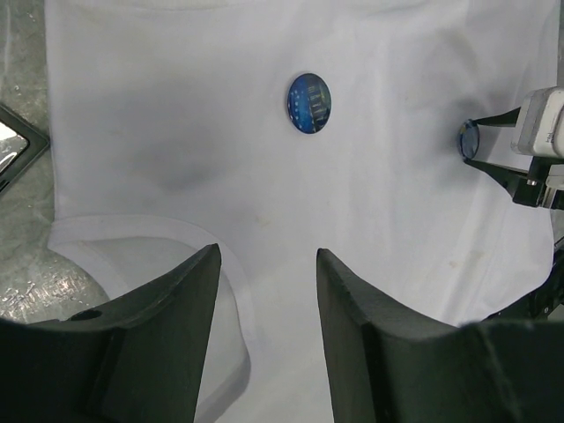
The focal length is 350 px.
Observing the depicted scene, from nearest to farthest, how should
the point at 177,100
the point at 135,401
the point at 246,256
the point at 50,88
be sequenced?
the point at 135,401
the point at 50,88
the point at 177,100
the point at 246,256

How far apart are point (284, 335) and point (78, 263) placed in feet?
0.56

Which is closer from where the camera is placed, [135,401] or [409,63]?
[135,401]

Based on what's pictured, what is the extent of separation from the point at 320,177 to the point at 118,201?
0.15 m

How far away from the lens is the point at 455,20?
12.75 inches

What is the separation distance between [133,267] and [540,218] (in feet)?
1.76

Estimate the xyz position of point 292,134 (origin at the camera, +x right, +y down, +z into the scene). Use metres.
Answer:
(0.009, -0.060, 0.262)

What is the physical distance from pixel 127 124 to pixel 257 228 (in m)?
0.11

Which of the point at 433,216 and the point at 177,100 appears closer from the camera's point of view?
the point at 177,100

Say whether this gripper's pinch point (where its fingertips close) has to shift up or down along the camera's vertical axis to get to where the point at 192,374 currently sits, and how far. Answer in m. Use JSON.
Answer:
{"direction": "down", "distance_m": 0.033}

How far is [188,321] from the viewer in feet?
0.34

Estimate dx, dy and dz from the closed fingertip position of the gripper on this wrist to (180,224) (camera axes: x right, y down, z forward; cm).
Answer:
(-6.2, -1.1, 8.4)

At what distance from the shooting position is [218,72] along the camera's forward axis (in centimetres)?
22.6

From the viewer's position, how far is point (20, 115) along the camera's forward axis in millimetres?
179

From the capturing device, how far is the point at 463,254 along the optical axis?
1.338 feet

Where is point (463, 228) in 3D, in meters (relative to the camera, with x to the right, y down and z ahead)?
(0.213, 0.017, 0.398)

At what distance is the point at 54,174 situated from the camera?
192 millimetres

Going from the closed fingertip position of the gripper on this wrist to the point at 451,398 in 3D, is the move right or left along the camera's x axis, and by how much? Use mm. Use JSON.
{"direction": "right", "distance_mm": 25}

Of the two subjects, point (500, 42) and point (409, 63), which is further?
point (500, 42)

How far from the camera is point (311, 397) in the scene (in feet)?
1.06

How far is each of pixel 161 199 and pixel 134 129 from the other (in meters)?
0.05

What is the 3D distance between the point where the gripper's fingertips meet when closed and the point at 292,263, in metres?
0.14

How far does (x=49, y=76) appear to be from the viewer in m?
0.18

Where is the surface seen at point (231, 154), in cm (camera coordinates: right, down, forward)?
(-3.5, -4.1, 24.1)

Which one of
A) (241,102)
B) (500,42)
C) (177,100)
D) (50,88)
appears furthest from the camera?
(500,42)

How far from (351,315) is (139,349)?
0.149 feet

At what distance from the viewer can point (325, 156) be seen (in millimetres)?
281
